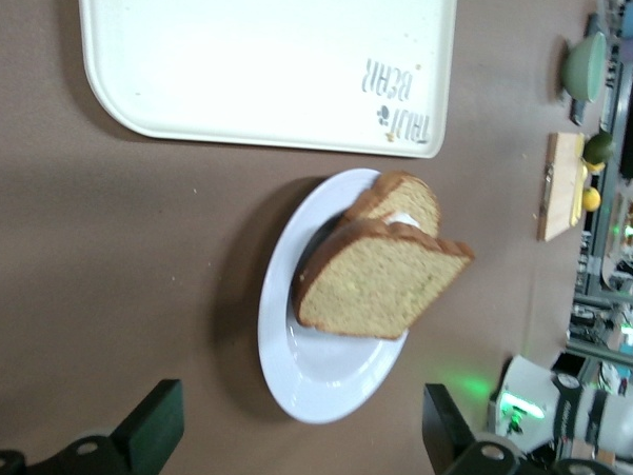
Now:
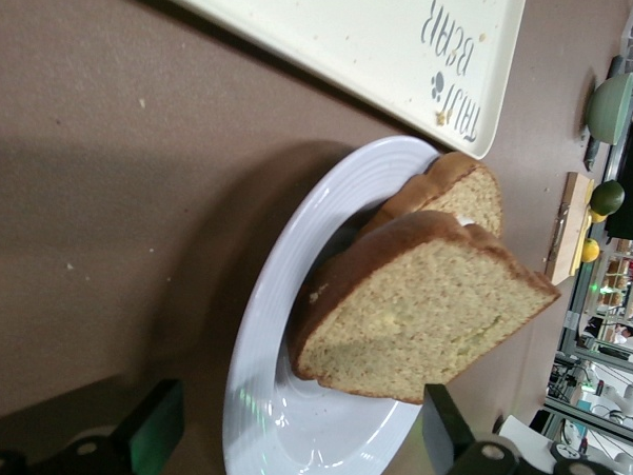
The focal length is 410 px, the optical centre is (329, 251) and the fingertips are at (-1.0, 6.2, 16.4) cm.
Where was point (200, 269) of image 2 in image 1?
[237, 267]
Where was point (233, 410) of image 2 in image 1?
[264, 351]
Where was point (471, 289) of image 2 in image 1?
[400, 261]
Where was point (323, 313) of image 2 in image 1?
[308, 286]
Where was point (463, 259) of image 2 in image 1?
[387, 245]
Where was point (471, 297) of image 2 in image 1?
[402, 266]
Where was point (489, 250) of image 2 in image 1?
[402, 238]
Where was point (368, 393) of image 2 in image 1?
[351, 333]
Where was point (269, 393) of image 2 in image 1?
[285, 340]
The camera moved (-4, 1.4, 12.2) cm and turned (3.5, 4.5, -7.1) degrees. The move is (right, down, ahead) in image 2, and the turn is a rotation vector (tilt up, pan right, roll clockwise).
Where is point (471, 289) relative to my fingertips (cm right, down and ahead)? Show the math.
Match in image 1: (400, 261)
Lens distortion: small
Corrected for the turn = (400, 261) rotated by (-3.5, -4.5, 7.1) degrees = (364, 293)
Parallax in x = 364 − 471 = -107 px
Pixels from centre = 364 − 329 = 35 px
Depth = (focal length × move right − pixels from centre × move ahead) / parallax = (410 × (-4) − 35 × 12.2) / (-107) = (-1640 − 427) / (-107) = -2067 / (-107) = 19.3 cm
Right of the camera = (x − centre x) × depth / focal length = (471 − 329) × 19.3 / 410 = 6.7 cm
Down from the camera = (y − centre y) × depth / focal length = (289 − 251) × 19.3 / 410 = 1.8 cm
From the fingertips = (right, down, depth) − fingertips = (6.7, 1.8, 19.3) − (-1.0, 6.2, 16.4) = (7.7, -4.4, 2.9) cm
Is that point where the fingertips would close? no
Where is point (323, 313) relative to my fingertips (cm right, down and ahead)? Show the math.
Match in image 1: (308, 286)
Lens distortion: small
Corrected for the turn = (308, 286) rotated by (-3.5, -4.5, 7.1) degrees = (270, 307)
Parallax in x = 270 − 323 = -53 px
Pixels from centre = 270 − 329 = -59 px
Depth = (focal length × move right − pixels from centre × move ahead) / parallax = (410 × (-4) − (-59) × 12.2) / (-53) = (-1640 − (-719.8)) / (-53) = -920.2 / (-53) = 17.4 cm
Right of the camera = (x − centre x) × depth / focal length = (323 − 329) × 17.4 / 410 = -0.3 cm
Down from the camera = (y − centre y) × depth / focal length = (313 − 251) × 17.4 / 410 = 2.6 cm
From the fingertips = (right, down, depth) − fingertips = (-0.3, 2.6, 17.4) − (-1.0, 6.2, 16.4) = (0.7, -3.6, 1.0) cm
Is that point where the fingertips would close? no
